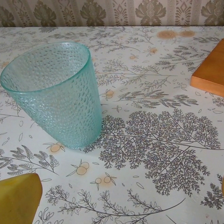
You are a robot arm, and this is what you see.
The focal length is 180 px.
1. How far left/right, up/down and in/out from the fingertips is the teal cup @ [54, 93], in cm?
5.6 cm to the left, then 2.7 cm up, then 5.8 cm forward.
